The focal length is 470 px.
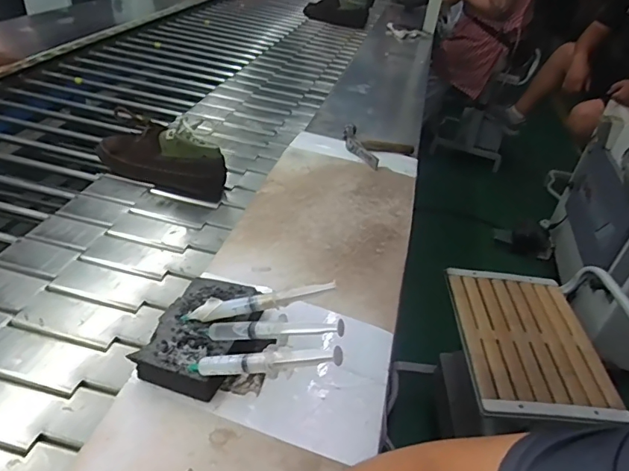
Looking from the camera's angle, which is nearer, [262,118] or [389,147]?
[389,147]

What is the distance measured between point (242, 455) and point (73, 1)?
7.433 ft

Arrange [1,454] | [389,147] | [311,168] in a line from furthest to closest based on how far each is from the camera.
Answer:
[389,147]
[311,168]
[1,454]

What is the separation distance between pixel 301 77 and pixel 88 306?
3.427ft

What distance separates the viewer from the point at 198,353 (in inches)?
18.33

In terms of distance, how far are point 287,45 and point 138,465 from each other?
5.279 feet

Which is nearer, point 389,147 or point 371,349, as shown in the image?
point 371,349

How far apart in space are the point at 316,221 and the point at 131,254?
27.4 centimetres

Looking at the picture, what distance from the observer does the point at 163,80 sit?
128.8 centimetres

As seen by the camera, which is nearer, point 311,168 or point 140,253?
point 140,253

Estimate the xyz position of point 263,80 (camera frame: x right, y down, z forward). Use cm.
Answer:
(-14.9, -45.1, 137.2)

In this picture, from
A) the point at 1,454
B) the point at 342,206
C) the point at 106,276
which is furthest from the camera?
the point at 342,206

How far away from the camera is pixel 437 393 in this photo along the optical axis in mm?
1258

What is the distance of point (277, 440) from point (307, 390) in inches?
2.51

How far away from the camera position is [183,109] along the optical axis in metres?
1.150

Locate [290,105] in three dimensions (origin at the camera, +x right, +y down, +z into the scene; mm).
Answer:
(-62, -342, 1234)

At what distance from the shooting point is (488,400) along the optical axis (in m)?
0.810

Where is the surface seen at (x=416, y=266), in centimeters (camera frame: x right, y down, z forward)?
(43.9, 13.3, 198.4)

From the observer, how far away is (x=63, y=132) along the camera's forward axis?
1022 millimetres

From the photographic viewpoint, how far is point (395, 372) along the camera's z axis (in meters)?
1.299

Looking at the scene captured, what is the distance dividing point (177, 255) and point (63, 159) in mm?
427

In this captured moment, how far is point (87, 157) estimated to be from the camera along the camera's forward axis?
0.961 metres

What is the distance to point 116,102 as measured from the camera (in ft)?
3.818
